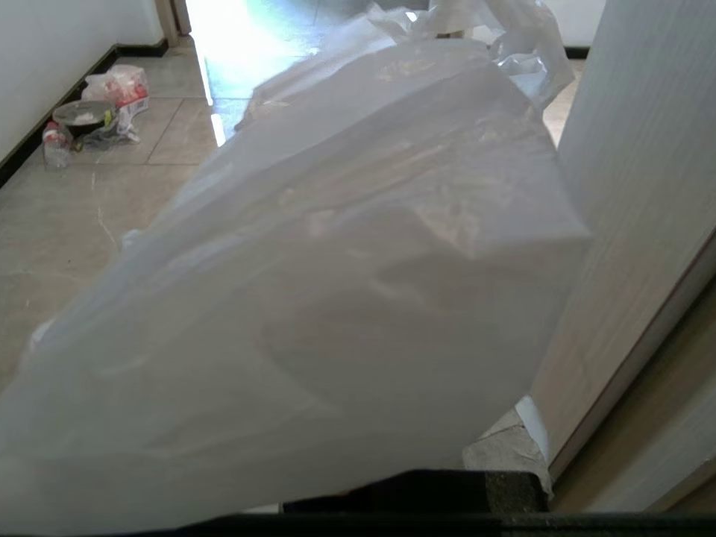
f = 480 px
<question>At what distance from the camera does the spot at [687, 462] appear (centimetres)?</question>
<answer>Looking through the camera, the spot at [687, 462] is about 24.9 cm away.</answer>
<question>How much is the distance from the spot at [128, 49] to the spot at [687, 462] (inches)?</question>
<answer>The straight-line distance between the spot at [128, 49] and the spot at [687, 462] is 86.4 in.</answer>
